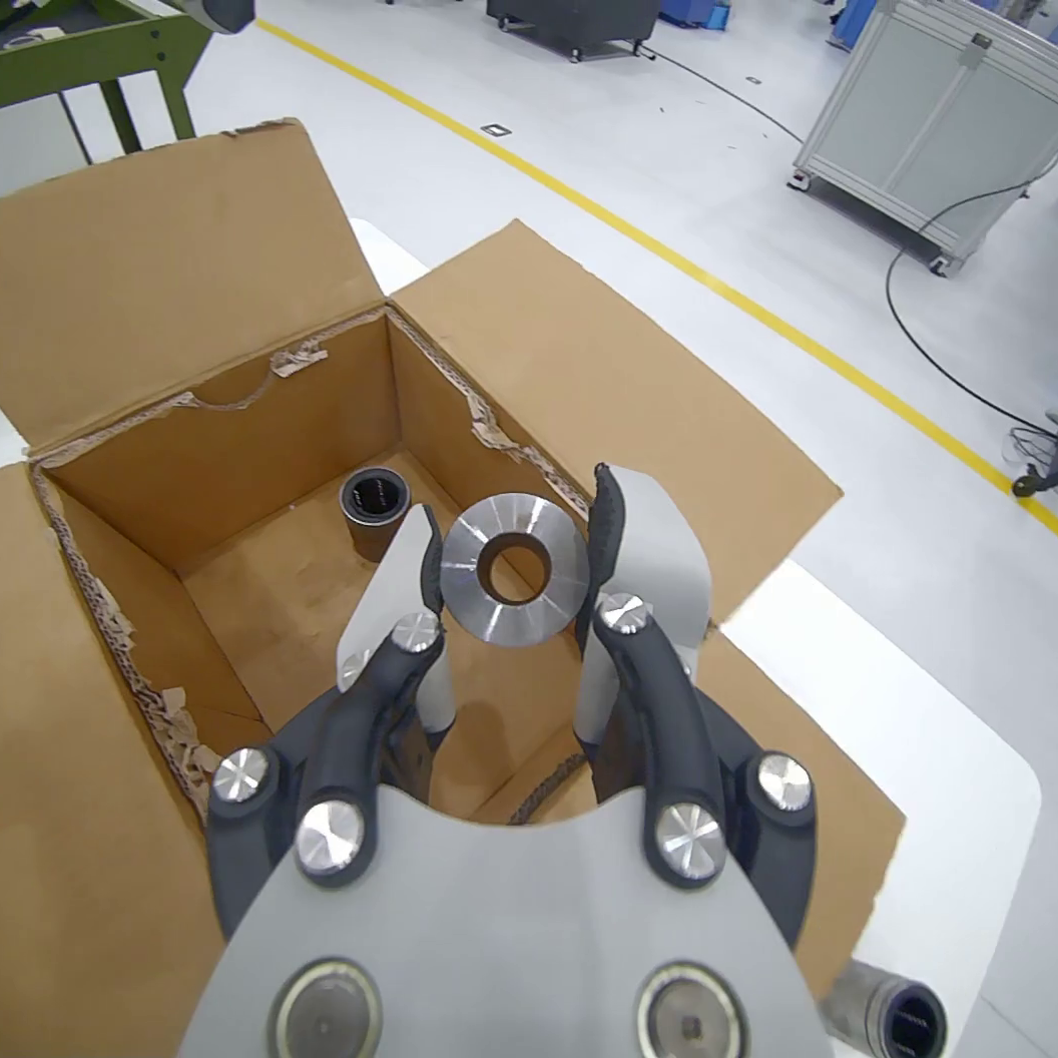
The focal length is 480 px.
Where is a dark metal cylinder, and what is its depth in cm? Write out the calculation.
Position in the image: (376, 494)
Edges: (351, 541), (390, 470)
Apparent size = √((390 − 351)² + (541 − 470)²) = 81 px
True size ≈ 6.1 cm
Depth = focal length × true size / apparent size = 480 × 6.1 / 81 = 36.1 cm
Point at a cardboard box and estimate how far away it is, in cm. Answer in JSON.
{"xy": [104, 662], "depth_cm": 19.7}
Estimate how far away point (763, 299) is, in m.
1.862
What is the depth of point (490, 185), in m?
2.003
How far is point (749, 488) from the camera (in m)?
0.277
